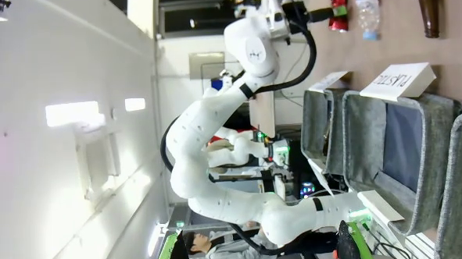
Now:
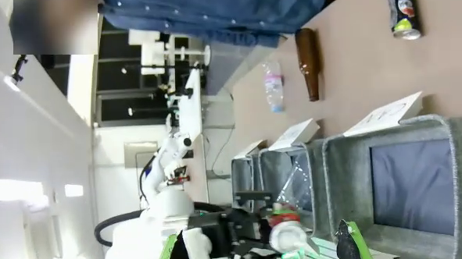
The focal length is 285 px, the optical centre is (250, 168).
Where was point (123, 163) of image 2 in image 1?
[188, 74]
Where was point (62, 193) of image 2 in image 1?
[122, 109]
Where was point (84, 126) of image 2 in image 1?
[146, 39]
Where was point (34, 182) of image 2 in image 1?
[89, 102]
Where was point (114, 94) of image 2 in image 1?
[177, 5]
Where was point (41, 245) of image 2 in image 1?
[96, 165]
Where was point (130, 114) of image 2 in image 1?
[193, 26]
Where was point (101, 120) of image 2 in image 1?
[164, 32]
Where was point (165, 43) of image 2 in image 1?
out of view
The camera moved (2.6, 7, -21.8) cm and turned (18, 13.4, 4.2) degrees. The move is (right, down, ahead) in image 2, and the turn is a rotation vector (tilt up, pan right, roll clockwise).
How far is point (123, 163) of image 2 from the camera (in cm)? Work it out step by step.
In image 1: (188, 74)
Lens distortion: too large to triangulate
Depth by eye ≈ 570.4 cm
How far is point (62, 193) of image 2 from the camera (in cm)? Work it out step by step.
In image 1: (122, 109)
Lens distortion: too large to triangulate
Depth by eye ≈ 341.2 cm
